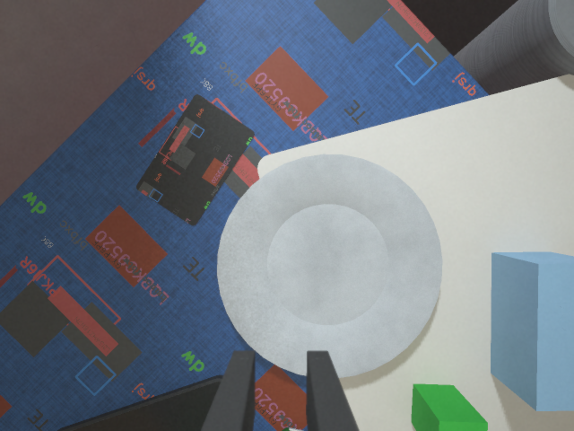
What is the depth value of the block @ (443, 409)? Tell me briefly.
Roughly 23.3 centimeters from the viewpoint.

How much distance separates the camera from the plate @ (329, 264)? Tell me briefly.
It's roughly 25.8 centimeters from the lens.

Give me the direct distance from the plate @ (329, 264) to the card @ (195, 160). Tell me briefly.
Approximately 12.9 centimeters.

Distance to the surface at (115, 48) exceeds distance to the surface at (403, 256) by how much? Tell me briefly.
I'd say 21.8 centimeters.

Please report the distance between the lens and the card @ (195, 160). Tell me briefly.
It's about 25.8 centimeters away.

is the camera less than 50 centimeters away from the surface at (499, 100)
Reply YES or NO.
YES

